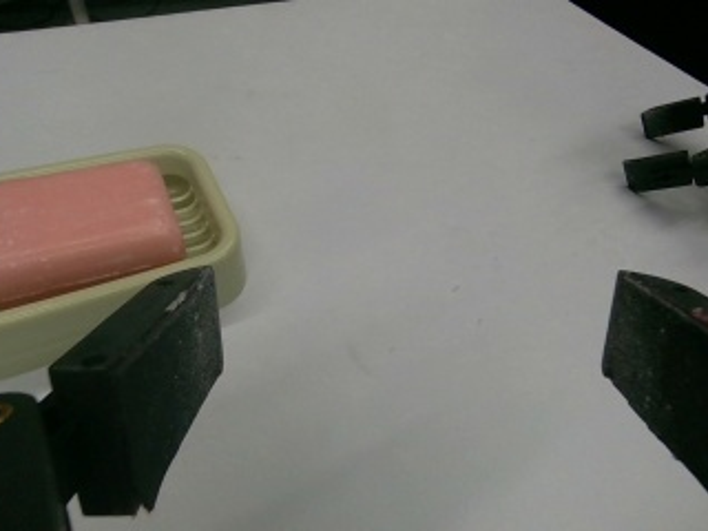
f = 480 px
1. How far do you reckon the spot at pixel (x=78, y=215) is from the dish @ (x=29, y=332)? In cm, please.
About 4.9 cm.
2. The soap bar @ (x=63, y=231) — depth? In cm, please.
About 19.0 cm.
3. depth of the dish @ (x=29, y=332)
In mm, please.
About 185 mm.
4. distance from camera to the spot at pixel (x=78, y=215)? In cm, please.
About 19.5 cm.
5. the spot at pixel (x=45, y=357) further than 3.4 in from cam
Yes.
